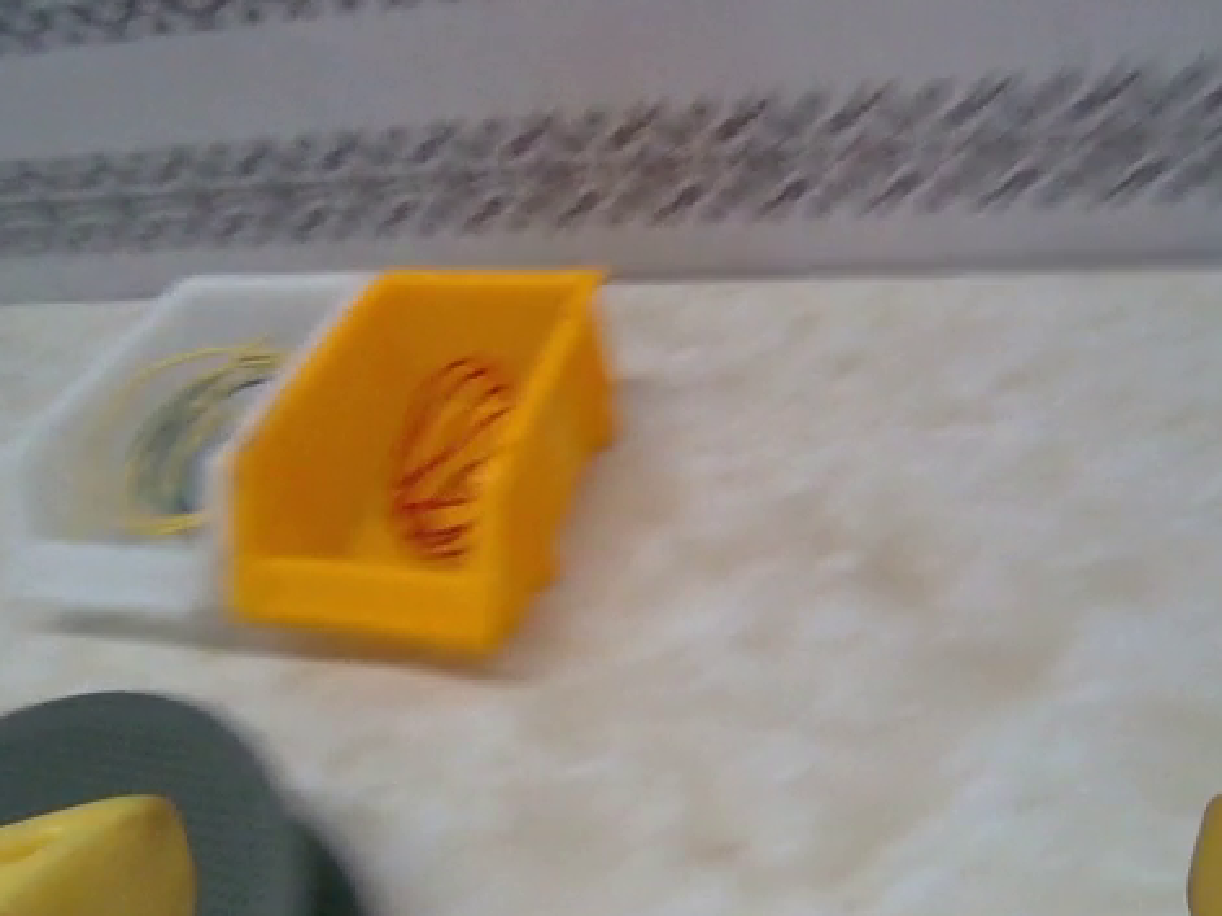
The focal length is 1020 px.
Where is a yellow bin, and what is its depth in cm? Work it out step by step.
Position in the image: (416, 458)
Edges: (237, 460), (587, 460)
Size in the image = 587 - 237 = 350 px
Physical size: about 14.9 cm
Depth = focal length * physical size / size in the image = 1020 * 14.9 / 350 = 43.4 cm
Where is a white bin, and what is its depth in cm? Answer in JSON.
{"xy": [76, 556], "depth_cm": 43.7}
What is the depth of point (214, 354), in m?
0.529
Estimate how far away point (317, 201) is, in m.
0.622
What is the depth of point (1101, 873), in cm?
30.8
